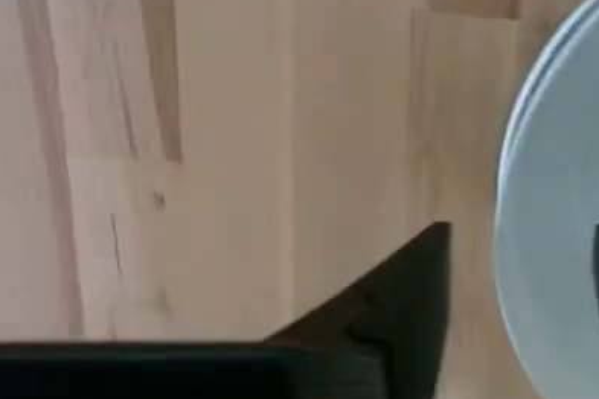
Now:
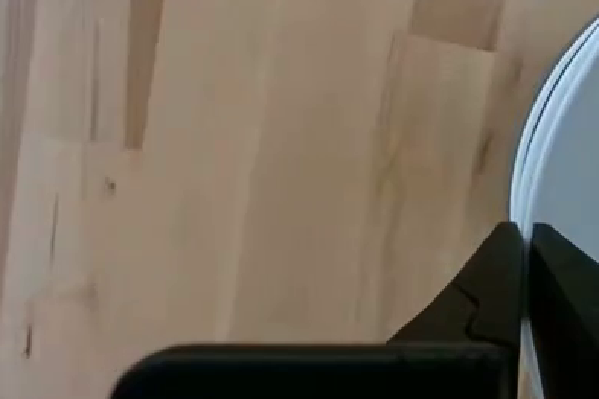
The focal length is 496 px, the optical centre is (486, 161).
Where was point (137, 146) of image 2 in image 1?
[178, 159]
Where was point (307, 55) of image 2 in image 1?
[328, 47]
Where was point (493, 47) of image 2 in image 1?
[517, 15]
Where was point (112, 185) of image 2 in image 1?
[161, 199]
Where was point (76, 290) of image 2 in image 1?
[148, 298]
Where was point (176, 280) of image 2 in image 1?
[237, 280]
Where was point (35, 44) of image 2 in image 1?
[60, 71]
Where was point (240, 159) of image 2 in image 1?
[278, 158]
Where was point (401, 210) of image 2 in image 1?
[442, 189]
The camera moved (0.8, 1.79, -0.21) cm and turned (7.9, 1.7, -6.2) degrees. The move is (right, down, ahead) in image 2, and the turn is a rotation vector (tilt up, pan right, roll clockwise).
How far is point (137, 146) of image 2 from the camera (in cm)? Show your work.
In image 1: (178, 159)
Lens distortion: small
Without the rotation = (178, 159) rotated by (-7.9, -1.7, 6.2) degrees = (154, 193)
Parallax in y = 193 - 146 = 47 px
Pixels from centre = 193 - 161 = 32 px
Depth = (focal length * move down - pixels from centre * move ahead) / parallax = (496 * 1.79 - 32 * (-0.21)) / 47 = (887.84 - (-6.72)) / 47 = 894.56 / 47 = 19.0 cm
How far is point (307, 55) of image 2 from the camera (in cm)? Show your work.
In image 1: (328, 47)
Lens distortion: small
Without the rotation = (328, 47) rotated by (-7.9, -1.7, 6.2) degrees = (325, 100)
Parallax in y = 100 - 55 = 45 px
Pixels from centre = 100 - 161 = -61 px
Depth = (focal length * move down - pixels from centre * move ahead) / parallax = (496 * 1.79 - (-61) * (-0.21)) / 45 = (887.84 - 12.81) / 45 = 875.03 / 45 = 19.4 cm
